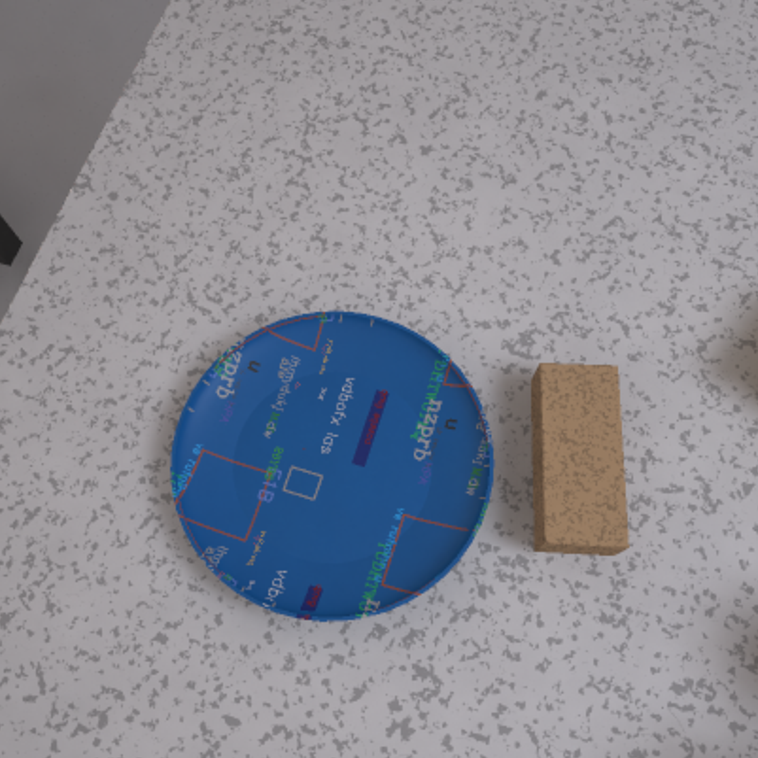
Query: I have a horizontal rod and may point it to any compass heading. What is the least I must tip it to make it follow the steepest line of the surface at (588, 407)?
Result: approximately 0°
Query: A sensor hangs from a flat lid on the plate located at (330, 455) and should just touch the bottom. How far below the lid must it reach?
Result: approximately 0.02 m
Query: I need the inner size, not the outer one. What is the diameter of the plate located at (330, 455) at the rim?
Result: approximately 0.22 m
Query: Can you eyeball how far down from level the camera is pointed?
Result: approximately 67°
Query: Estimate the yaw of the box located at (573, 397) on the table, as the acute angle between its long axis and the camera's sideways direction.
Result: approximately 88°
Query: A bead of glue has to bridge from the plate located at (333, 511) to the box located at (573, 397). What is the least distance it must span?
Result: approximately 0.03 m
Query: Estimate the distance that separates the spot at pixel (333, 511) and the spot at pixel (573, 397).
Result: approximately 0.19 m
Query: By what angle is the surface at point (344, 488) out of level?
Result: approximately 0°
